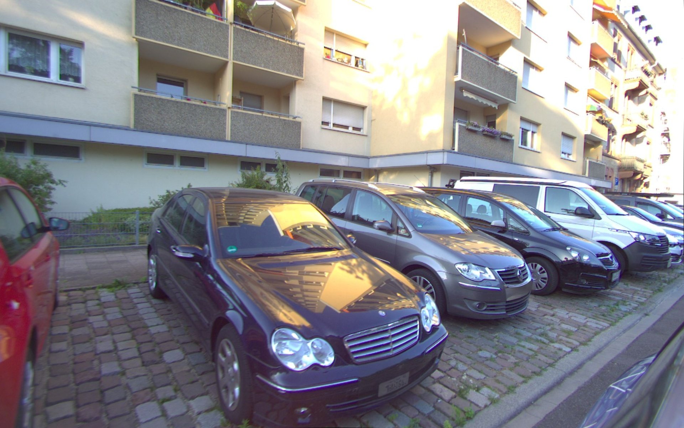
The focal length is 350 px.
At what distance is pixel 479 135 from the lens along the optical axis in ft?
45.9

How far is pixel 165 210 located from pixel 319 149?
976 centimetres

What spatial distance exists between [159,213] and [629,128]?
113 feet

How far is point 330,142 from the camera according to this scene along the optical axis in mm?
14969

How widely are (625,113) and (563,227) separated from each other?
29.0 metres

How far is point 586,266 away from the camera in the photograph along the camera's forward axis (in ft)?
17.7

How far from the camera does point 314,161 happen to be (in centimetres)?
1445

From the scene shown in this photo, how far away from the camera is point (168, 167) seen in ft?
38.0

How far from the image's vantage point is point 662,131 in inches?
1368

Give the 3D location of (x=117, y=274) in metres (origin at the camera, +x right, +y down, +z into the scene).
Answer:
(-3.25, 0.92, 5.23)

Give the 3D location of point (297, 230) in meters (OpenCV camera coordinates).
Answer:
(-0.50, 0.25, 4.45)

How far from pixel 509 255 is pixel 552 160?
17885 mm

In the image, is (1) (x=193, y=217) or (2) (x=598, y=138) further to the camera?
(2) (x=598, y=138)

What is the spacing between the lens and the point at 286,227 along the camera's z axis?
474 centimetres

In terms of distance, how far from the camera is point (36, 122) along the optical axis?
357 inches

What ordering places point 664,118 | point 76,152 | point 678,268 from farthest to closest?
point 664,118, point 76,152, point 678,268

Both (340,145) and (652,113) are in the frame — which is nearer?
(340,145)

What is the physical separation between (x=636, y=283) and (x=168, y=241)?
8273 millimetres

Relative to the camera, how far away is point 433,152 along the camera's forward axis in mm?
12771

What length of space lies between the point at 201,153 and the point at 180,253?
10.1 meters

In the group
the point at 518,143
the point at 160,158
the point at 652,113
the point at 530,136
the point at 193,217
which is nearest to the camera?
the point at 193,217

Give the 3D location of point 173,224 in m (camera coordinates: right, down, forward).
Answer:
(-1.85, 0.16, 3.99)

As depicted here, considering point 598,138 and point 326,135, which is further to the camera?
point 598,138
